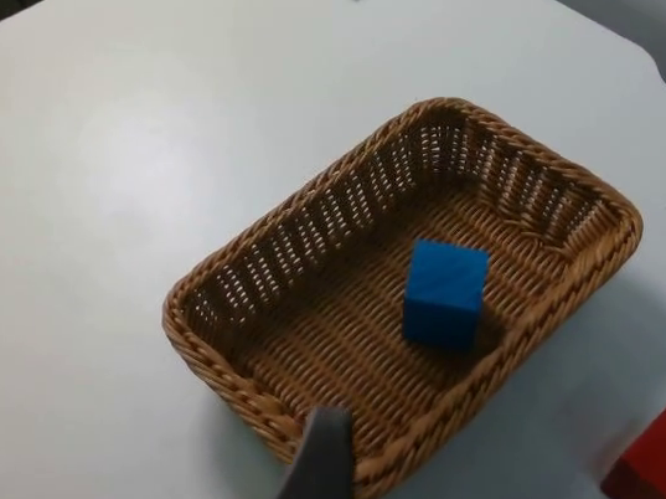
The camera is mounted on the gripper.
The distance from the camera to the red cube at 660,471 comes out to 0.43 metres.
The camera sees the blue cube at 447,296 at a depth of 0.49 metres.
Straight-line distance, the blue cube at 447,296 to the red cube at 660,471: 0.16 metres.
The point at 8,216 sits 0.63 metres from the camera.
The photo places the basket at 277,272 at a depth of 0.55 metres.
